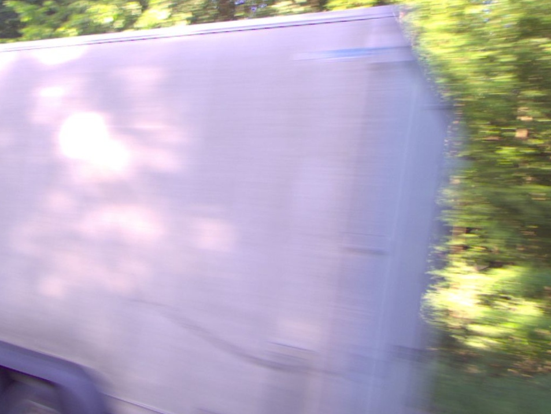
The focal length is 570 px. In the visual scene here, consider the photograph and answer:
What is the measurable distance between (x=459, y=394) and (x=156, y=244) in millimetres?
6051

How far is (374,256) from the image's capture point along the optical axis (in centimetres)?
273

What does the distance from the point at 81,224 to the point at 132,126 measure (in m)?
0.69

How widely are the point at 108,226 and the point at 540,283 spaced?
7121mm

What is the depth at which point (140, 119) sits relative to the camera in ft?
11.7

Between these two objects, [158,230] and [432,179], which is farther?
[432,179]

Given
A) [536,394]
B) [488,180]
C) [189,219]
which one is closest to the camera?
[189,219]

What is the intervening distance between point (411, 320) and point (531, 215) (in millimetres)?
5532

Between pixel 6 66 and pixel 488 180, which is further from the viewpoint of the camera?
pixel 488 180

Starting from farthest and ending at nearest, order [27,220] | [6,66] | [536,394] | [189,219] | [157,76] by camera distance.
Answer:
[536,394] → [6,66] → [27,220] → [157,76] → [189,219]

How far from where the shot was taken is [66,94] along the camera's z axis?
12.8 ft

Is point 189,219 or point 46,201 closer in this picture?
point 189,219

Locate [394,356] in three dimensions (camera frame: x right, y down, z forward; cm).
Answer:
(68, 84, 333)

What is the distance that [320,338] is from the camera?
110 inches

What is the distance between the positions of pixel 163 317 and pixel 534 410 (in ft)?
21.4

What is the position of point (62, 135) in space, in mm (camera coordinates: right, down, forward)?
(-1466, -472, 3865)

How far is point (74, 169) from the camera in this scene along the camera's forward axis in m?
3.75

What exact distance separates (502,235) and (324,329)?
6720 mm

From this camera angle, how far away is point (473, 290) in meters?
11.0

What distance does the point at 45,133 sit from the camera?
3.93 metres

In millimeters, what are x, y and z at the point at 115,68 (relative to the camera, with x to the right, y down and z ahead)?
(-1052, -865, 3741)

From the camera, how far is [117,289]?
3397mm

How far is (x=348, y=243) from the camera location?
9.34 ft
